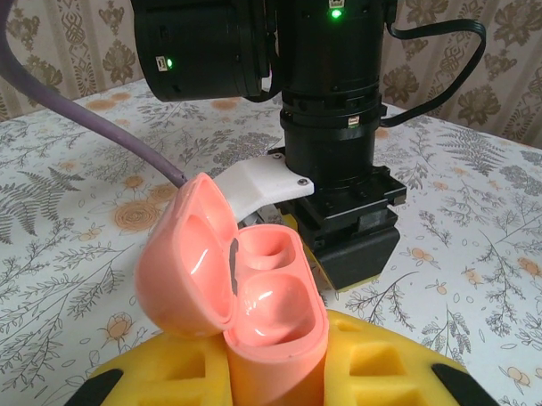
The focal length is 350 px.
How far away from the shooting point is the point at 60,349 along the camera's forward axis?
8.70 inches

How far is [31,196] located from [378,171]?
0.322m

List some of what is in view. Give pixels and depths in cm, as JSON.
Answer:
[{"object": "salmon-pink charging case", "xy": [271, 320], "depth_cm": 7.4}, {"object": "lid", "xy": [183, 258], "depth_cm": 5.9}]

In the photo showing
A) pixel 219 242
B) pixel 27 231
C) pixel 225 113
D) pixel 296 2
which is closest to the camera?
pixel 219 242

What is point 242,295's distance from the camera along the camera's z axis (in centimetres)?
7.7

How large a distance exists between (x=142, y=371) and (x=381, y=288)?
25.6 centimetres

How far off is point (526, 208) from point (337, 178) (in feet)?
1.064

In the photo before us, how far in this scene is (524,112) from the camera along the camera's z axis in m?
0.576

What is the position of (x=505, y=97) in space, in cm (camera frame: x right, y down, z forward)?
(39.5, -17.9, 58.0)

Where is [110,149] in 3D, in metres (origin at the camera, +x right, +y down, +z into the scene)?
(-0.193, -0.065, 0.416)

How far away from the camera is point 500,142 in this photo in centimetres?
54.4

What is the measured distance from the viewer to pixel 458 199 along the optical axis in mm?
402

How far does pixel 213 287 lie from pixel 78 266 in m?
0.252

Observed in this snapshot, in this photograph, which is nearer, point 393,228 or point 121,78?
point 393,228

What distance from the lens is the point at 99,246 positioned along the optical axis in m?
0.293

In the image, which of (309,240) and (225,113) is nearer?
(309,240)

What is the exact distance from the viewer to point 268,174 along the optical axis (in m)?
0.217

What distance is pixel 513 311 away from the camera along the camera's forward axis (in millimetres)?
282
